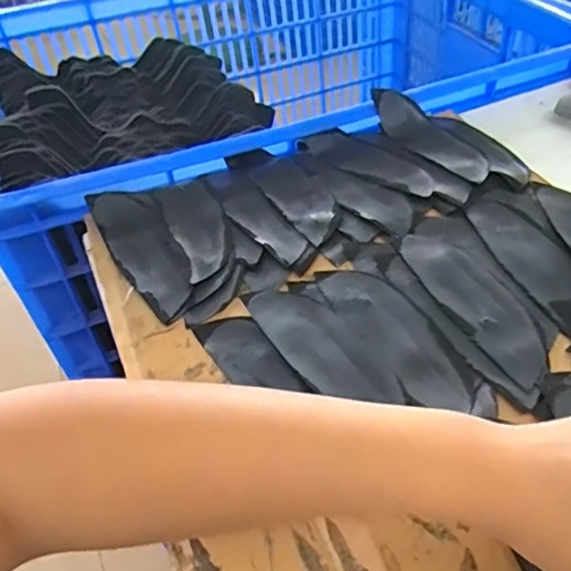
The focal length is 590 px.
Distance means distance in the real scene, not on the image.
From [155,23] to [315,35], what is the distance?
0.267m

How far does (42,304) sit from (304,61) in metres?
0.649

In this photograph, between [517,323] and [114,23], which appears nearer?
[517,323]

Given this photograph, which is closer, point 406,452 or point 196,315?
point 406,452

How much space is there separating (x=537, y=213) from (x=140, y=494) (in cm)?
34.7

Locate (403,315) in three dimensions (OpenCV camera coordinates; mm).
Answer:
(77, 20, 378)

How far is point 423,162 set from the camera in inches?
19.57

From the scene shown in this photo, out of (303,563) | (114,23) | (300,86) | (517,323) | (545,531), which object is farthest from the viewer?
(300,86)

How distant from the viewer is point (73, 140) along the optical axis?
0.586m

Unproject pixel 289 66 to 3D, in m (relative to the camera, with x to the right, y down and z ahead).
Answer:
(0.007, -0.375, 0.997)

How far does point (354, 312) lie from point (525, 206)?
17.3 cm

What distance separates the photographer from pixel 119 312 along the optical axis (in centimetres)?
41.1

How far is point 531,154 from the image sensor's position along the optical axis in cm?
50.2

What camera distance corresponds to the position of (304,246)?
0.438 metres

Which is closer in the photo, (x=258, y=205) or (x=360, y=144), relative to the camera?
(x=258, y=205)

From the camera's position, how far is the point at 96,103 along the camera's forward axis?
80.0cm

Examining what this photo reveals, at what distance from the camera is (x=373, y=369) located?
1.149 ft

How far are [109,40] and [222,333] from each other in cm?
65.0

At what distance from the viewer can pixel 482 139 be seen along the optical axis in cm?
52.1

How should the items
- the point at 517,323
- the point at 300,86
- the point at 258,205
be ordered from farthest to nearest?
the point at 300,86 → the point at 258,205 → the point at 517,323

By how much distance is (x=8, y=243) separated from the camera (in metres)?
0.503

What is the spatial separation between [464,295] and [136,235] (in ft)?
0.833

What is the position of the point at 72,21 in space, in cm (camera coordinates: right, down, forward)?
(-29.0, -36.1, 82.0)
